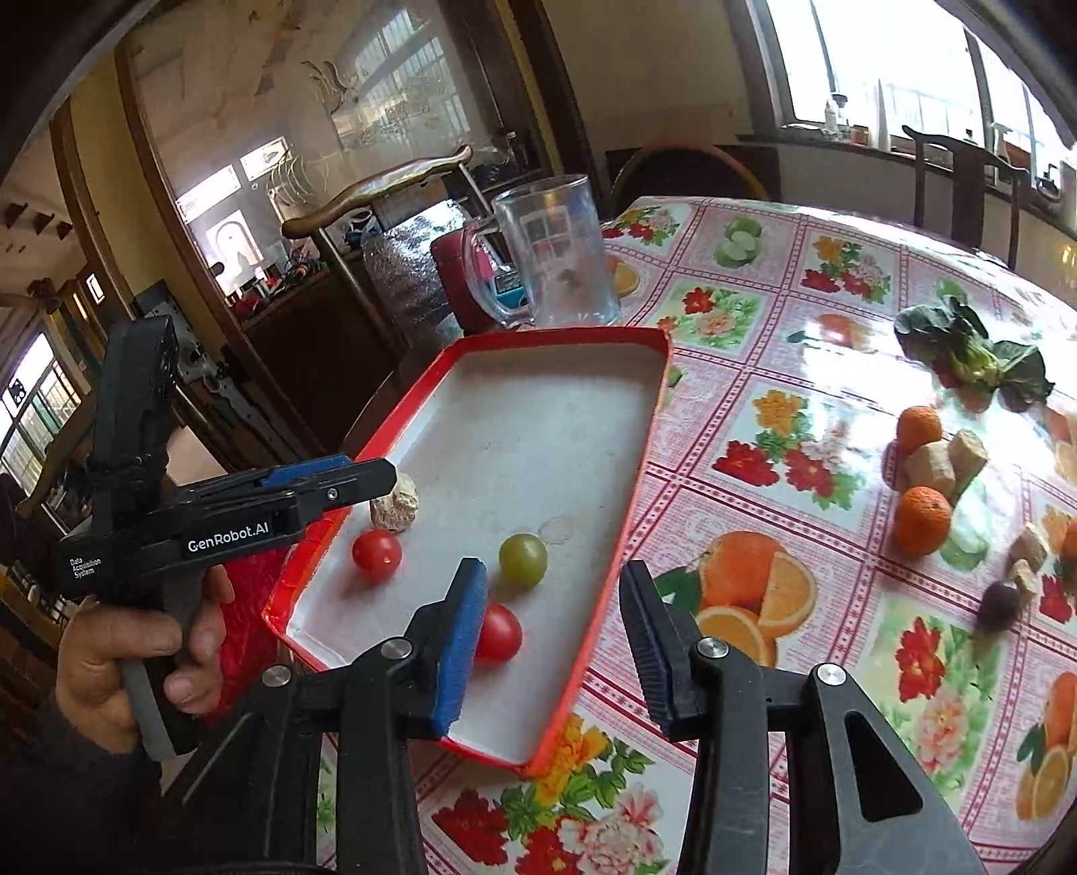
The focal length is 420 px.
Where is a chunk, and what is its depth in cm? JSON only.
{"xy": [394, 511], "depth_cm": 25.8}
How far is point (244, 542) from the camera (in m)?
0.119
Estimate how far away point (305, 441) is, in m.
1.145
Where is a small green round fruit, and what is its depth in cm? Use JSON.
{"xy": [522, 557], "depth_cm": 20.6}
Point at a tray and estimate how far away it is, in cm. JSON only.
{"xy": [522, 429], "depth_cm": 30.6}
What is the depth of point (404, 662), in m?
0.073
